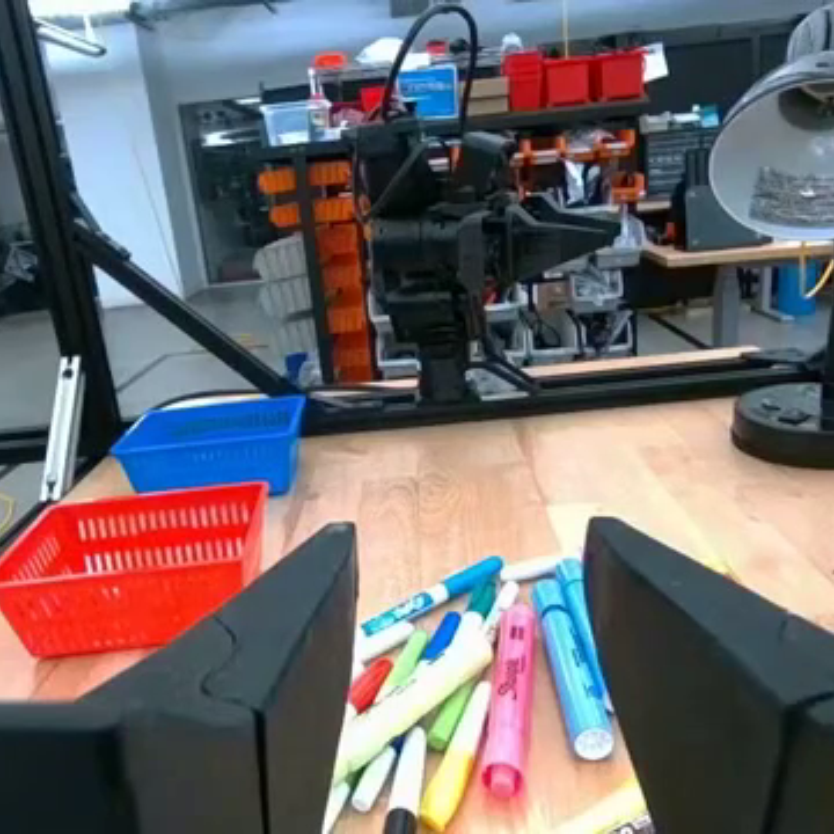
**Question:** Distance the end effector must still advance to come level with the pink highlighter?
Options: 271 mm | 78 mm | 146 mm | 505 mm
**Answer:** 146 mm

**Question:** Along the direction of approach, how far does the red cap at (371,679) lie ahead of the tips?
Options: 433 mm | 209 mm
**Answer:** 209 mm

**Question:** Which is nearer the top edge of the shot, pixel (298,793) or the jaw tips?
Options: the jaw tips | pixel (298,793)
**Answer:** the jaw tips

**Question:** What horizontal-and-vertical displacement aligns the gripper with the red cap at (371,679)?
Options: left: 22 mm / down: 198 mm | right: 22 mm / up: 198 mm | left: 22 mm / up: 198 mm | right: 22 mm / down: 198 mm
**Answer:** left: 22 mm / down: 198 mm

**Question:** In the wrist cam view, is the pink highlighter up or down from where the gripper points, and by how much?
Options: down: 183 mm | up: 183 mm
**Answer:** down: 183 mm

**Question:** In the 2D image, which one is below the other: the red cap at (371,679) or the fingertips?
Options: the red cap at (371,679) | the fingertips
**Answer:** the red cap at (371,679)

